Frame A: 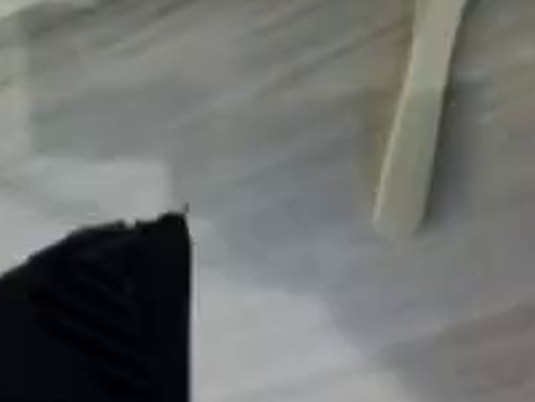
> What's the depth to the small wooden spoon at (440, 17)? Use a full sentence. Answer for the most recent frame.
From the lens, the small wooden spoon at (440, 17) is about 255 mm away.
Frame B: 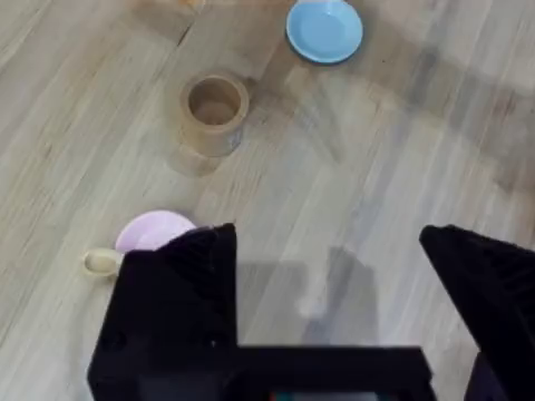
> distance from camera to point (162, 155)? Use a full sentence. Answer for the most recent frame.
The camera sees point (162, 155) at a depth of 379 mm.
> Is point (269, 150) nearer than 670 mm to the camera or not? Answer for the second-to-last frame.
Yes
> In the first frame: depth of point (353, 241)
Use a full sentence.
The distance between the lens and point (353, 241) is 285 mm.
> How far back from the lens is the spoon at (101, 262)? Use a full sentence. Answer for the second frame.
The spoon at (101, 262) appears at a camera distance of 334 mm.
